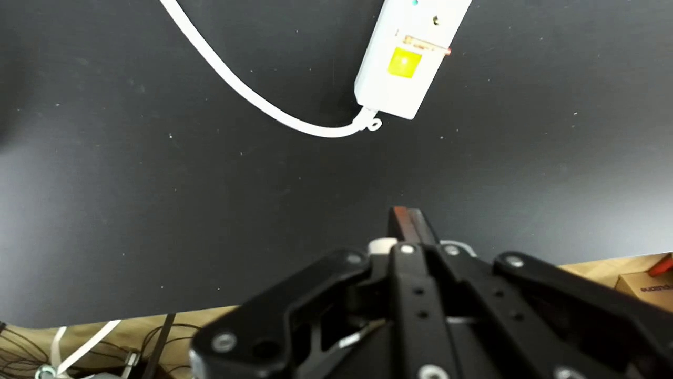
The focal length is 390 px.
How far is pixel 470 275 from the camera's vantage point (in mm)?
108

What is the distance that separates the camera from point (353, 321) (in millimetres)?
124

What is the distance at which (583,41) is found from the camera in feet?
1.037

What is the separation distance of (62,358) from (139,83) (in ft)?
6.757

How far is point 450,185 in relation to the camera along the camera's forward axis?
1.318 ft

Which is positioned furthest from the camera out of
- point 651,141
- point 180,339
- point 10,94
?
point 180,339

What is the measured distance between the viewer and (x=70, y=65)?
31.6cm

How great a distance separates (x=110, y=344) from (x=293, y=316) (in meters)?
2.176

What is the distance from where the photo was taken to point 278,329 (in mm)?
90

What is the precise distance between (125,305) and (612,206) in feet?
1.968

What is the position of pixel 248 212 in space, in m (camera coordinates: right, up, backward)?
(-0.097, -0.023, -0.417)

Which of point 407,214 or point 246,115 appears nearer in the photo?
point 407,214

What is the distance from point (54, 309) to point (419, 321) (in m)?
0.586

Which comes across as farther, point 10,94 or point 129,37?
point 10,94

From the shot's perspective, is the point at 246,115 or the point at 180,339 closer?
the point at 246,115

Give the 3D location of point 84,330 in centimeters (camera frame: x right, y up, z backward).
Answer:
(-112.5, -61.8, -171.2)

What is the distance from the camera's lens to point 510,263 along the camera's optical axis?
4.71 inches

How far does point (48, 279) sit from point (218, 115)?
32.8cm

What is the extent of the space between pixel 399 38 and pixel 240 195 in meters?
0.225

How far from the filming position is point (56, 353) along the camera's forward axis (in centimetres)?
161.9

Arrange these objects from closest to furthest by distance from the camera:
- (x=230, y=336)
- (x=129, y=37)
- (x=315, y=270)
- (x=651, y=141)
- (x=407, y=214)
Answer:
(x=230, y=336)
(x=315, y=270)
(x=407, y=214)
(x=129, y=37)
(x=651, y=141)

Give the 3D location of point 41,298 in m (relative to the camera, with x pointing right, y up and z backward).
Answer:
(-0.378, -0.137, -0.492)

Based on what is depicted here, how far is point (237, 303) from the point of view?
0.507 metres
